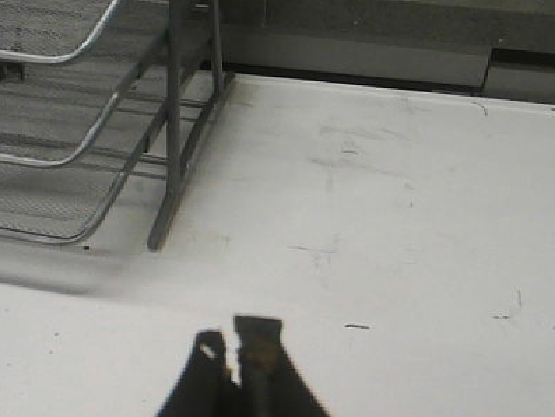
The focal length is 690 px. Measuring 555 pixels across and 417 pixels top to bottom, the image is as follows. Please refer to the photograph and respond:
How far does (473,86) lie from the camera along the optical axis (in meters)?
0.713

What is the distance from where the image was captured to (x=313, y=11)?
2.225 ft

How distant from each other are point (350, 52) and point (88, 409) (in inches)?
17.94

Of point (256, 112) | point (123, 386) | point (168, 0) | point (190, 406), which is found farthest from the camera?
point (256, 112)

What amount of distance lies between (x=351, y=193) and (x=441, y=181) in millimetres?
80

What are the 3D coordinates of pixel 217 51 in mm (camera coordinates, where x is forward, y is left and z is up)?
(628, 55, 145)

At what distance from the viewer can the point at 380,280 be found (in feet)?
1.612

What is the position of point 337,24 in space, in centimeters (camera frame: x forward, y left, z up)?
(68.3, -5.9, 18.2)

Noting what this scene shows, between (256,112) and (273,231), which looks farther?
(256,112)

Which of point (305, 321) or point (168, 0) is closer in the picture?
point (305, 321)

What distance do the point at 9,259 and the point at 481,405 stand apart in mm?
324

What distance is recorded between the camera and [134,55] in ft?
1.587

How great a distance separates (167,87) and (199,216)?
0.107 meters

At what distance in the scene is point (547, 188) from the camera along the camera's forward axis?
23.53 inches

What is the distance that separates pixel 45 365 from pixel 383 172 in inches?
12.85

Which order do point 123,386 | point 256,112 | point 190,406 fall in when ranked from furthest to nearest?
point 256,112 > point 123,386 > point 190,406

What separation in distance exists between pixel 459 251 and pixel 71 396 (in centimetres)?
29.5

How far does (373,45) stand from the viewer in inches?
27.45

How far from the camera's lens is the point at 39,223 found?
0.507 m

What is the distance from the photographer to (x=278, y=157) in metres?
0.609

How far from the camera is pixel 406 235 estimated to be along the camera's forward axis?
53.4 cm

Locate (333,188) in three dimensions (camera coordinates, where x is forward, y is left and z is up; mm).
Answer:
(578, -46, 17)

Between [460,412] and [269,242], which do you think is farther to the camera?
[269,242]
